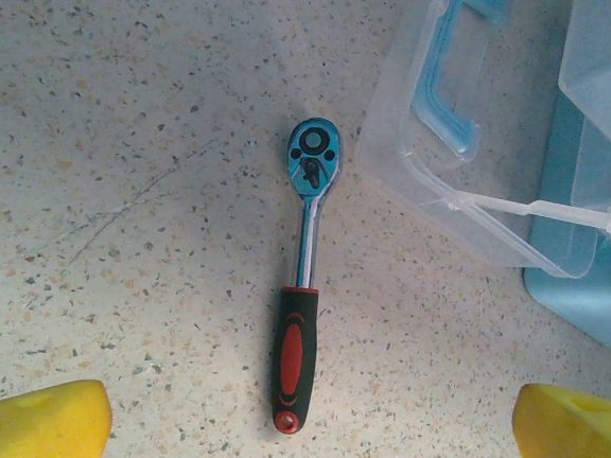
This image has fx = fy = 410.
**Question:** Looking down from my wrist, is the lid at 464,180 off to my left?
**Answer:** no

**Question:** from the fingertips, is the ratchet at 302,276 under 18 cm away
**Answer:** yes

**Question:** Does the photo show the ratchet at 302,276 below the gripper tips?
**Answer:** No.

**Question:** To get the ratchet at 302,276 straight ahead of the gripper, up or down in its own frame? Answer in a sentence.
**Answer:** In the gripper's own frame, the vertical direction toward the ratchet at 302,276 is down.

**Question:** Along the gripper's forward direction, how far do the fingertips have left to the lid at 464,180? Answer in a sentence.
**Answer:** Projected onto the approach axis, the distance from the fingertips to the lid at 464,180 comes to 20.5 cm.

